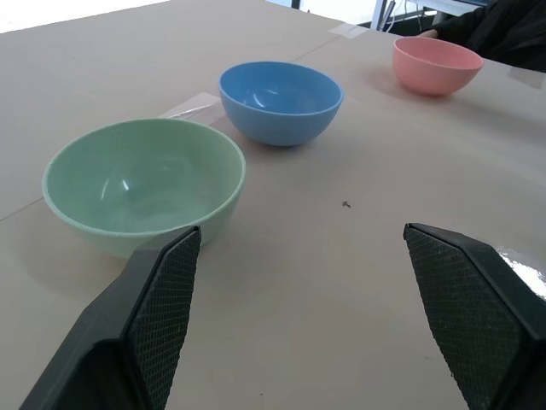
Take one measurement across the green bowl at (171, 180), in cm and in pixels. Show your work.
Real size ≈ 12.1 cm
Endpoints: (48, 204), (245, 167)
Size in pixels = sqrt((245 - 48)^2 + (204 - 167)^2) = 200 px
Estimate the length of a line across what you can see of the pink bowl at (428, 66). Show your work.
Real size ≈ 11.1 cm
Endpoints: (393, 60), (474, 75)
Size in pixels = sqrt((474 - 393)^2 + (75 - 60)^2) = 82 px
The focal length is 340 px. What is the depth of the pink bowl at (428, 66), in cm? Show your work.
Depth = focal length * real size / size in pixels = 340 * 11.1 / 82 = 46.0 cm
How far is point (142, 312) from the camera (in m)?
0.061
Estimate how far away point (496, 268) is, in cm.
6.9
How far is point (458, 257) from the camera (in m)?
0.075
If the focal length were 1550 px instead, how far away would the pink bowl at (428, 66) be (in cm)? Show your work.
Depth = focal length * real size / size in pixels = 1550 * 11.1 / 82 = 209.8 cm
